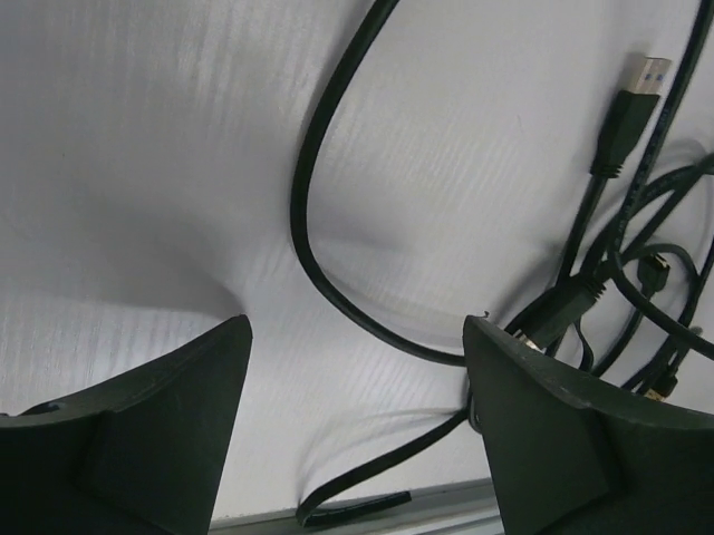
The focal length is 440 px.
**Question:** Relative to pixel (104, 48), how far back does pixel (386, 433) sit in centimeters? Answer in a sentence.
**Answer:** Along the optical axis, pixel (386, 433) lies beyond pixel (104, 48) by 12.8 centimetres.

**Question:** Which is further into the scene, pixel (497, 331) or pixel (105, 38)? Answer in a sentence.
**Answer:** Ranking pixel (497, 331) and pixel (105, 38) by depth, the farther comes out as pixel (497, 331).

**Question:** How far do you reckon pixel (561, 219) is from pixel (105, 38) in centimeters? Tell me briefly.
**Answer:** The estimated distance from pixel (105, 38) to pixel (561, 219) is 18.2 centimetres.

**Question:** Determine whether pixel (249, 394) is positioned at a distance of less than 8 centimetres from the camera. Return a boolean.
**Answer:** false

